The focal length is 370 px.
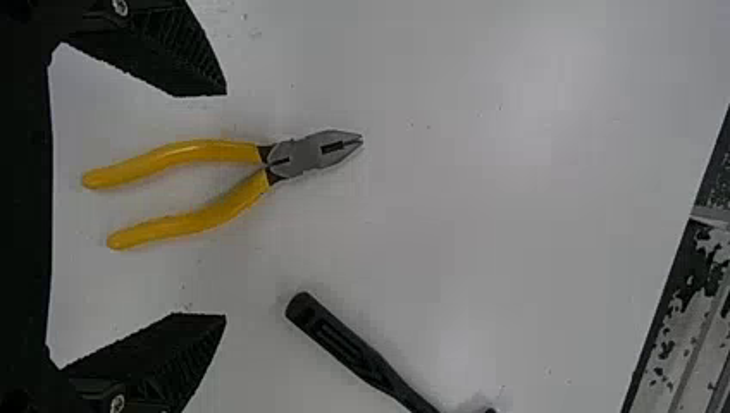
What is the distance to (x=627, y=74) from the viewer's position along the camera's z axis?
28.1 cm

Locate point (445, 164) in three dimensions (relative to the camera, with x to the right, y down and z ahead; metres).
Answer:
(0.055, -0.028, 0.259)

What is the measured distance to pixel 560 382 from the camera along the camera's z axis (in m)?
0.317

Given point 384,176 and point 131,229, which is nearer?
point 131,229

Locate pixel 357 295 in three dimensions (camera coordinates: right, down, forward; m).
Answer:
(-0.006, 0.063, 0.261)

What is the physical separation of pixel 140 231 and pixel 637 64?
364 mm

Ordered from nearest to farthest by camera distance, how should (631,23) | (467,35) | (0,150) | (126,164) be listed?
(0,150) → (126,164) → (467,35) → (631,23)

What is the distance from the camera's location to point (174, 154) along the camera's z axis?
208 mm

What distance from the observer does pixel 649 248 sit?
31.4 cm

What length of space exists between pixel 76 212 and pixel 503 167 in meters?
0.274

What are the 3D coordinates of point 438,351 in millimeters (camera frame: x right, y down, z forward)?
(56, 112, 284)

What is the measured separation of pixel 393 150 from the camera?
0.249 metres

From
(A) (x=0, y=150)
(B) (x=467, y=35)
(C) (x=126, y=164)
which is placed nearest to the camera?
(A) (x=0, y=150)

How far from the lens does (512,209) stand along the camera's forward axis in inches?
10.93

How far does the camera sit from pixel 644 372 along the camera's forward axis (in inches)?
54.58

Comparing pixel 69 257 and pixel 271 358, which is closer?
pixel 69 257

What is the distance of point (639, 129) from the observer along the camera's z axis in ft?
0.956

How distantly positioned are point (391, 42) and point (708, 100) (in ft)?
0.888

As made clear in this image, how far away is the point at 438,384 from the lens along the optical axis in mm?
289

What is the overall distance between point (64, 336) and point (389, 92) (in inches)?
9.82

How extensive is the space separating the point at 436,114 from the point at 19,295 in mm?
226

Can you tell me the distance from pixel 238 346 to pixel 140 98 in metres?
0.165
